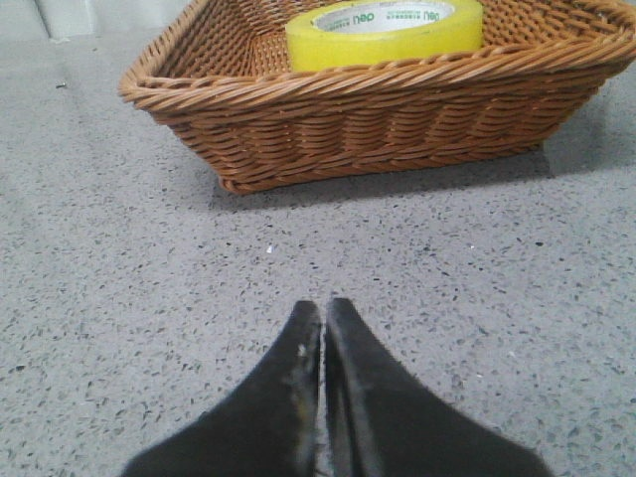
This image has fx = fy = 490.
Comparing how far the surface at x=239, y=215 and the brown wicker basket located at x=378, y=104 are from the camera, the nearer is the brown wicker basket located at x=378, y=104.
Relative to the camera, the surface at x=219, y=60 sits at a depth of 14 in.
Between the surface at x=315, y=106 and the surface at x=75, y=144, the one that lies farther from the camera is the surface at x=75, y=144.
